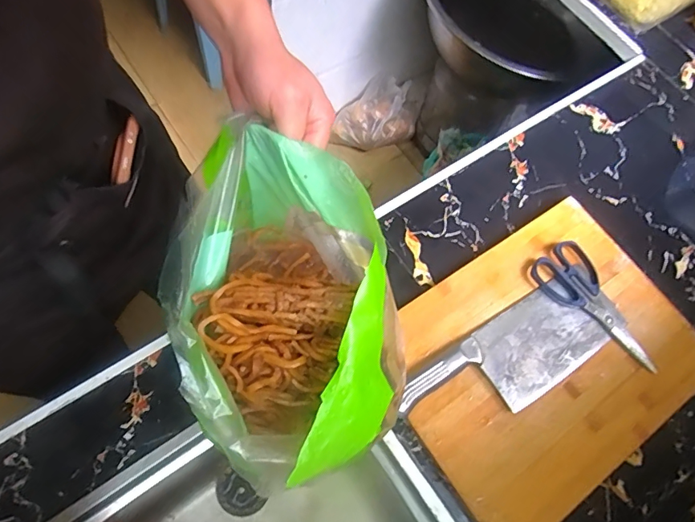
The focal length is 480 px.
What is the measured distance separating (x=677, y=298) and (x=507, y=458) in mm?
299

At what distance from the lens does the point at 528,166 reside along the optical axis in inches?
25.75

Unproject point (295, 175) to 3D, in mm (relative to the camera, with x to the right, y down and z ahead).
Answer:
(-41, -67, 374)

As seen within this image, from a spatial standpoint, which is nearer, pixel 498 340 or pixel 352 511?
pixel 498 340

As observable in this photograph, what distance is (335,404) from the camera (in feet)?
1.06

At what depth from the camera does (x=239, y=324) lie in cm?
36.1

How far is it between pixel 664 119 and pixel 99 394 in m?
0.80

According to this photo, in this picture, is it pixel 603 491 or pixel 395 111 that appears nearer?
pixel 603 491

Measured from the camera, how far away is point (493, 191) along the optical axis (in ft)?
2.12

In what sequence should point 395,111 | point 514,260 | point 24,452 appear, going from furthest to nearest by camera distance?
1. point 395,111
2. point 514,260
3. point 24,452

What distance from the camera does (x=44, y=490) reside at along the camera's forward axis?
0.47m

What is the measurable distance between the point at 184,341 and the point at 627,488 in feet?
1.59

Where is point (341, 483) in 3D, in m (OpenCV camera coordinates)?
(-0.008, 0.295, 0.634)

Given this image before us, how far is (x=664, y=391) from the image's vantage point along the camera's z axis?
1.715ft

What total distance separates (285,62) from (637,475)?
54.2cm

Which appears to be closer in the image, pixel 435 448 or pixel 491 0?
pixel 435 448

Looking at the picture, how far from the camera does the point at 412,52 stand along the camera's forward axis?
1.37 m

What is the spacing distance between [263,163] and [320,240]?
81mm

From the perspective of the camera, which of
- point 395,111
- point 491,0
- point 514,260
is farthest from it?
point 395,111

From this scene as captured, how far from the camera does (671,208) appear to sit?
63.5 centimetres

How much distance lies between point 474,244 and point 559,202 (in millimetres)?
124

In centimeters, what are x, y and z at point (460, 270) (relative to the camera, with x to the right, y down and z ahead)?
(13.5, 1.1, 57.3)

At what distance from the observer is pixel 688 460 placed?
51.4 centimetres
